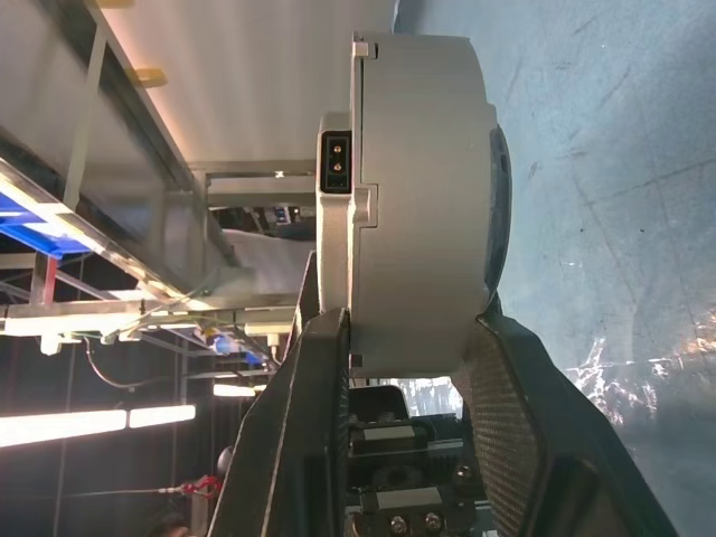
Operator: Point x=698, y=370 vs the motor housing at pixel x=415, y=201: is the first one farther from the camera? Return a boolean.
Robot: true
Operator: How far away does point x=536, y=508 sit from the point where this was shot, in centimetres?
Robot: 6.1 centimetres
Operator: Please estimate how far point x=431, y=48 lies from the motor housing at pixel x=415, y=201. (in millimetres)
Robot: 37 millimetres
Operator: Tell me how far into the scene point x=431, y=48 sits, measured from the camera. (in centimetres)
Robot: 9.4 centimetres
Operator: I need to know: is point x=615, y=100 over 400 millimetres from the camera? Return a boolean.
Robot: false
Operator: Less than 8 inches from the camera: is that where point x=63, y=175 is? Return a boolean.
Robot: false
